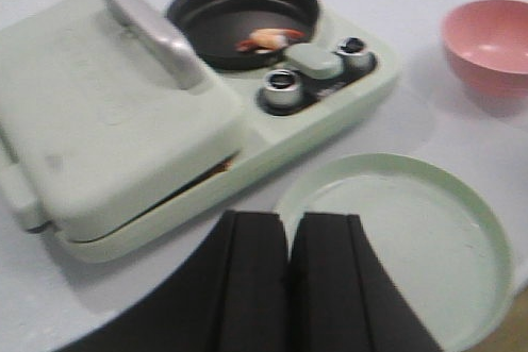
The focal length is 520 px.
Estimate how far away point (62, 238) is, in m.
0.38
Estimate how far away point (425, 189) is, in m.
0.46
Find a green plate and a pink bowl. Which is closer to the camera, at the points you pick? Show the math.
Green plate: at (436, 237), depth ~ 42.8 cm
Pink bowl: at (510, 48), depth ~ 57.9 cm
Compare the depths: 42.8 < 57.9
Closer to the camera: green plate
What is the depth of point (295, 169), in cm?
49.3
